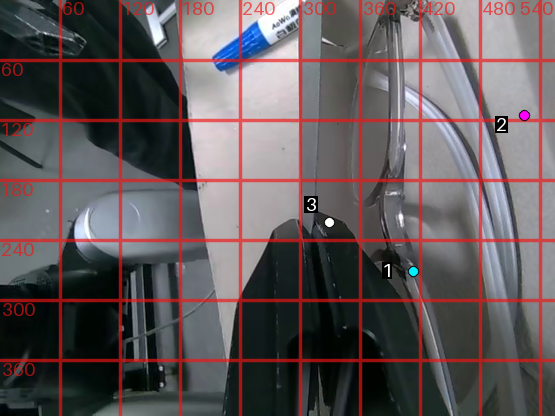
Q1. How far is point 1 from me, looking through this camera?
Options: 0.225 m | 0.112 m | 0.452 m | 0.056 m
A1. 0.112 m

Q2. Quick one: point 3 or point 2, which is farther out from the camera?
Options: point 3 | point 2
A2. point 2

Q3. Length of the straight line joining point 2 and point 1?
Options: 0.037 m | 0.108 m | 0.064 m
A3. 0.064 m

